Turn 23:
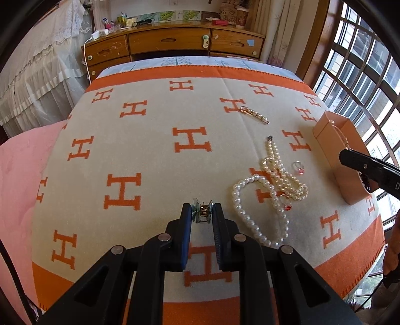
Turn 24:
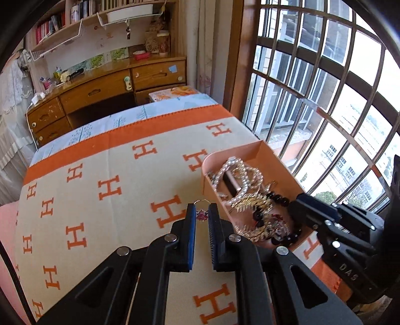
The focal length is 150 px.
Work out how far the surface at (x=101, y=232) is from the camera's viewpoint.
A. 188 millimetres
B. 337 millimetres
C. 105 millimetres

A

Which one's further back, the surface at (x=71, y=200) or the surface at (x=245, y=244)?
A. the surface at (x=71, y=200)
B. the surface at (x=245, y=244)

A

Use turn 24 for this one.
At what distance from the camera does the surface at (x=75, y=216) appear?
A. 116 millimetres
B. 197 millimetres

B

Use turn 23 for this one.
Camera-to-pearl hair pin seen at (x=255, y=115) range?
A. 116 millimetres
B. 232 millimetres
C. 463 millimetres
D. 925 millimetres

B

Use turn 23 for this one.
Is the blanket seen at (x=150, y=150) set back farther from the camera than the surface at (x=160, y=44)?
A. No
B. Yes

A

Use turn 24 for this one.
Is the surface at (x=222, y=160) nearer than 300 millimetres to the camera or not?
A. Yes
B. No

A

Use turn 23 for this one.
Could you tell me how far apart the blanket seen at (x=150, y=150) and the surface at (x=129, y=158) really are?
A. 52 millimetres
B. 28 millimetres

B

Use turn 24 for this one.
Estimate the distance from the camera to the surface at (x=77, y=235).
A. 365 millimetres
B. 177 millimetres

B

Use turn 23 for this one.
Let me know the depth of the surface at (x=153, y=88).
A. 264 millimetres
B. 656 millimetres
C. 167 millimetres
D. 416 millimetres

A

